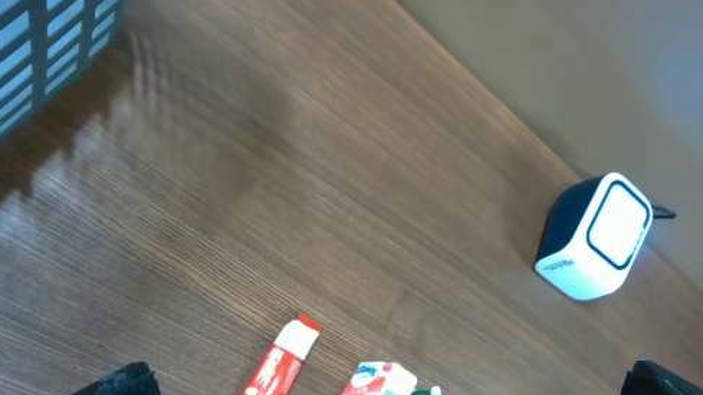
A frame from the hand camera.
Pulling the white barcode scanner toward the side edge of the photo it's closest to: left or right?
right
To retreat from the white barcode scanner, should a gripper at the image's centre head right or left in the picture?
left
